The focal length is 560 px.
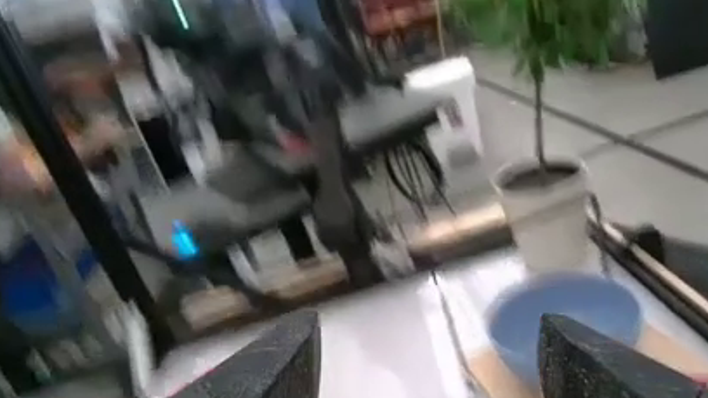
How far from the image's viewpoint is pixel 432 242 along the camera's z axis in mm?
1003

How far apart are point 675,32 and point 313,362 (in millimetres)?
4894

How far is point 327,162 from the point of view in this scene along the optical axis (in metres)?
0.917

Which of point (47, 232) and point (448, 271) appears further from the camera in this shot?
point (47, 232)

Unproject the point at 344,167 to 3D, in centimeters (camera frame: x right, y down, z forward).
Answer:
(-1.4, -4.9, 92.0)

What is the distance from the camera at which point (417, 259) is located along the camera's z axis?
961 mm

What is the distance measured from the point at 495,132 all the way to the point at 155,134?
2.842 meters

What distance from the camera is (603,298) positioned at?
569mm

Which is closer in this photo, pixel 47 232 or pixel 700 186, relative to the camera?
pixel 47 232

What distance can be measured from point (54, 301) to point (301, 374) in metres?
2.680

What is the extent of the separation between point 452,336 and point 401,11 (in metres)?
4.862

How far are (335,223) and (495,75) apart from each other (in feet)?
16.391

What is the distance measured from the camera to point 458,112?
3674 millimetres

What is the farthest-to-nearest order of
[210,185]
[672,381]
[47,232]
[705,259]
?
[47,232] > [210,185] > [705,259] > [672,381]

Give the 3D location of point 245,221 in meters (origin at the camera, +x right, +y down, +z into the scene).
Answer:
(-0.240, 0.052, 1.265)

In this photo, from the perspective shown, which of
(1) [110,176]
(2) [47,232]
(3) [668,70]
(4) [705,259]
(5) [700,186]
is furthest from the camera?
(3) [668,70]

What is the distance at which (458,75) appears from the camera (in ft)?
11.848

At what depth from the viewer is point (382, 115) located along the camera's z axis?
1446 millimetres

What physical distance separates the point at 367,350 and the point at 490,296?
0.199 metres

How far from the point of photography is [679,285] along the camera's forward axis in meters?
0.696

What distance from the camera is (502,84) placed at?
5.296 metres

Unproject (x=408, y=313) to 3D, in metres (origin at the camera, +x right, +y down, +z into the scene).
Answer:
(0.084, 0.175, 0.844)
